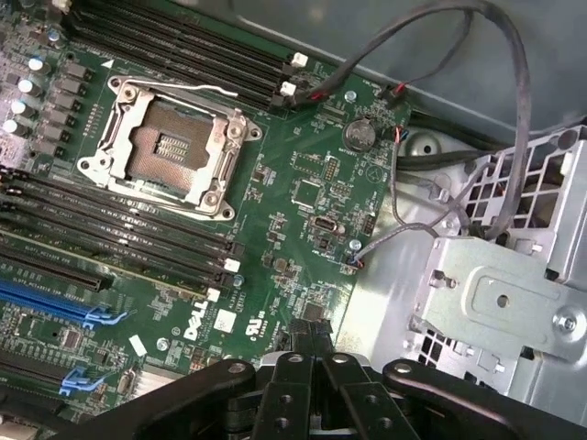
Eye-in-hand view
The metal drive bracket located at <500, 284> has a depth from the camera of 0.170 m.
In the comparison between pixel <238, 84> and pixel <401, 40>, the closer to the camera is pixel <401, 40>.
Along the camera's viewing axis, the empty processor socket located at <166, 147> is 0.231 m out.
